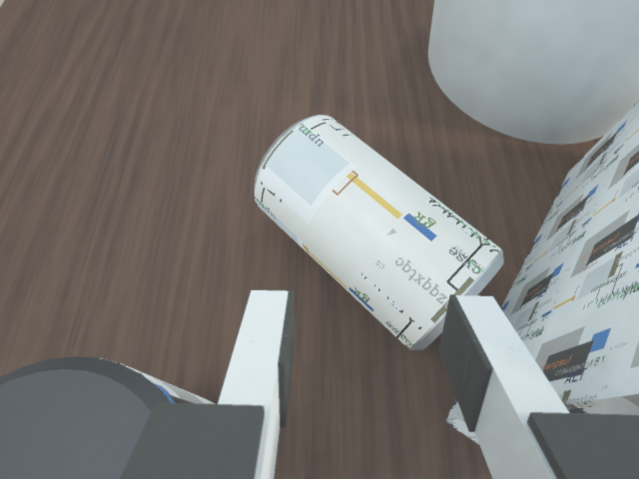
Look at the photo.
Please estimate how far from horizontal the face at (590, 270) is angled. roughly 90°
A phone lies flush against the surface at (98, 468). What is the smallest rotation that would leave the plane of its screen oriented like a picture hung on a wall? roughly 90°
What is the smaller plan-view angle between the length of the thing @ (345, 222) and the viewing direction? roughly 48°
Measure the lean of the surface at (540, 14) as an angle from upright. roughly 4°
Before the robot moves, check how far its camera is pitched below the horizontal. roughly 63°
